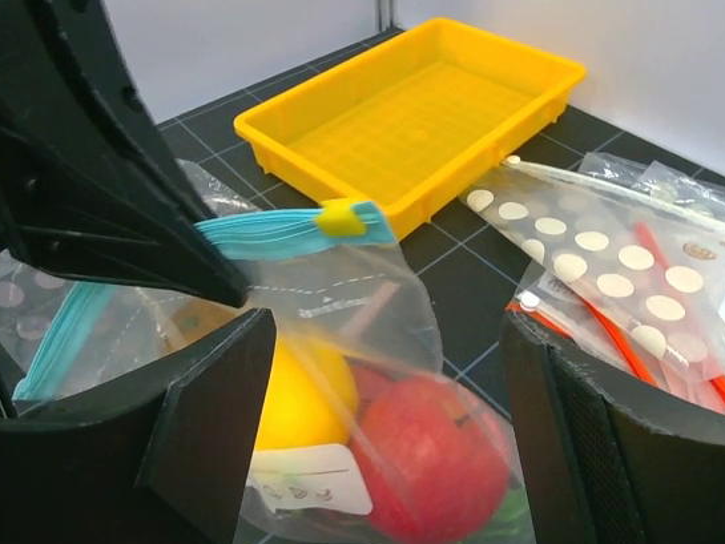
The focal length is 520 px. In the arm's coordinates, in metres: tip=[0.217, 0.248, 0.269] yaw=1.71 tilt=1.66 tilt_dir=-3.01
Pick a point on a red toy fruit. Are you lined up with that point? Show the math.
Red toy fruit: pixel (429, 450)
Going straight down, the gripper lands at: (395, 484)
Gap right in the image ≈ 0.015 m
Gap up in the image ≈ 0.014 m
Image right, in the arm's axes = (cos(yaw), sin(yaw)) = (cos(1.71), sin(1.71)) = (-0.139, 0.990)
Image up, in the arm's axes = (-sin(yaw), cos(yaw)) = (-0.990, -0.139)
Move = gap right * image right + gap up * image up = 0.015 * (-0.139, 0.990) + 0.014 * (-0.990, -0.139) = (-0.016, 0.013) m
Target = tip + move = (0.217, 0.248) + (-0.016, 0.013) = (0.201, 0.261) m
Distance to move = sqrt((-0.016)^2 + 0.013^2) = 0.021 m
Lined up (within 0.02 m)? 0.021 >= 0.02, so no
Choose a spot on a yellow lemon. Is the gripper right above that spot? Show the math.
Yellow lemon: pixel (310, 403)
Going straight down, the gripper lands at: (395, 484)
Gap right in the image ≈ -0.038 m
Gap up in the image ≈ 0.027 m
Image right, in the arm's axes = (cos(yaw), sin(yaw)) = (cos(1.71), sin(1.71)) = (-0.139, 0.990)
Image up, in the arm's axes = (-sin(yaw), cos(yaw)) = (-0.990, -0.139)
Move = gap right * image right + gap up * image up = -0.038 * (-0.139, 0.990) + 0.027 * (-0.990, -0.139) = (-0.021, -0.041) m
Target = tip + move = (0.217, 0.248) + (-0.021, -0.041) = (0.196, 0.207) m
Distance to move = sqrt((-0.021)^2 + (-0.041)^2) = 0.046 m
Lined up (within 0.02 m)? 0.046 >= 0.02, so no
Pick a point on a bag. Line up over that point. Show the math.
Bag: pixel (379, 454)
Going straight down, the gripper lands at: (395, 484)
Gap right in the image ≈ -0.007 m
Gap up in the image ≈ 0.010 m
Image right, in the arm's axes = (cos(yaw), sin(yaw)) = (cos(1.71), sin(1.71)) = (-0.139, 0.990)
Image up, in the arm's axes = (-sin(yaw), cos(yaw)) = (-0.990, -0.139)
Move = gap right * image right + gap up * image up = -0.007 * (-0.139, 0.990) + 0.010 * (-0.990, -0.139) = (-0.009, -0.008) m
Target = tip + move = (0.217, 0.248) + (-0.009, -0.008) = (0.208, 0.240) m
Distance to move = sqrt((-0.009)^2 + (-0.008)^2) = 0.012 m
Lined up before moving (within 0.02 m)? 0.012 < 0.02, so yes
